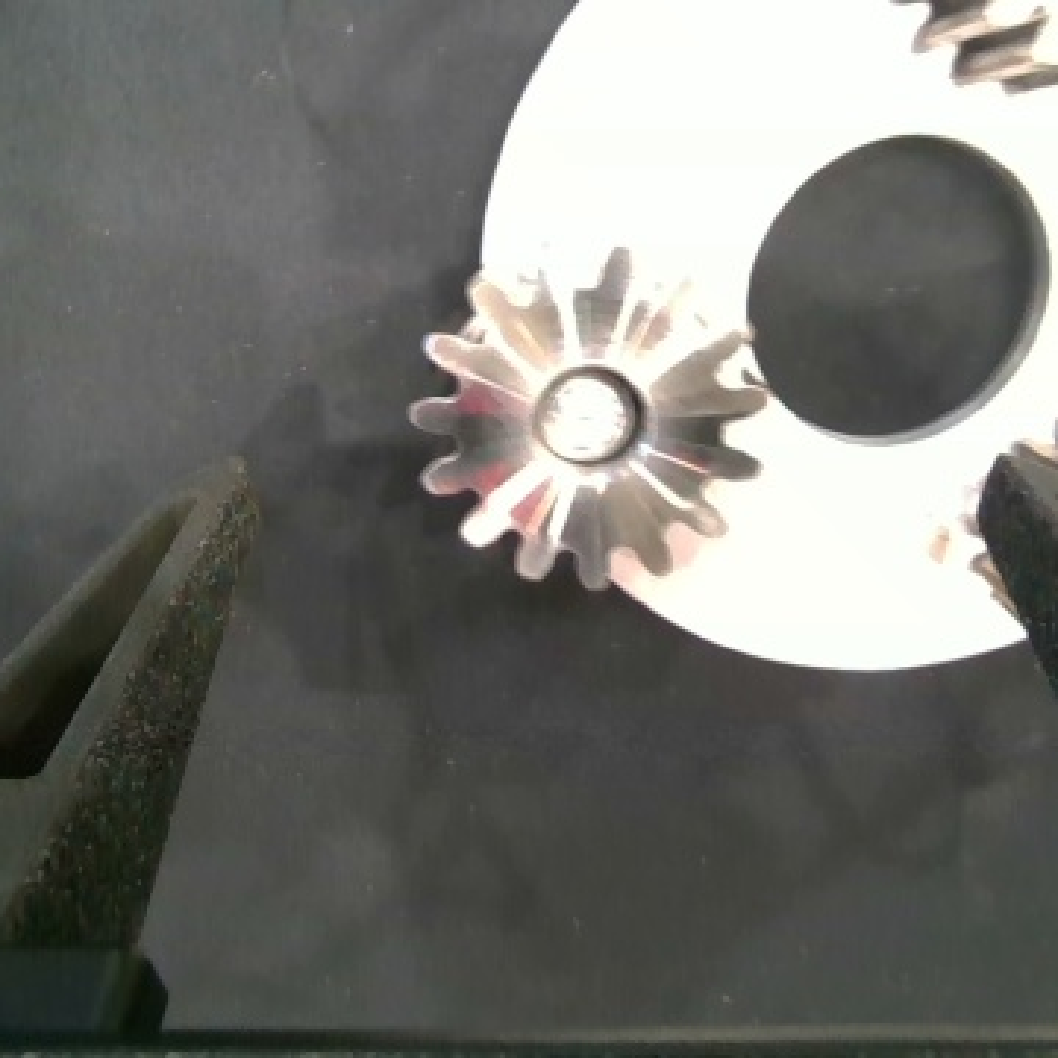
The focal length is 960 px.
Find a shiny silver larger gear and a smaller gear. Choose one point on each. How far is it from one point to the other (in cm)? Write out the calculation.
Shiny silver larger gear: at (592, 407), depth ≈ 13.5 cm
Smaller gear: at (1056, 48), depth ≈ 11.9 cm
Offset in the image plane ≈ 7.2 cm
Depth offset = 13.5 - 11.9 = 1.6 cm
Total distance = √(offset in the image plane² + depth offset²) = √(7.2² + 1.6²) = 7.4 cm
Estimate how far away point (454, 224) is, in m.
0.16
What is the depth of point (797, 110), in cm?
14.9
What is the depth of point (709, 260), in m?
0.16
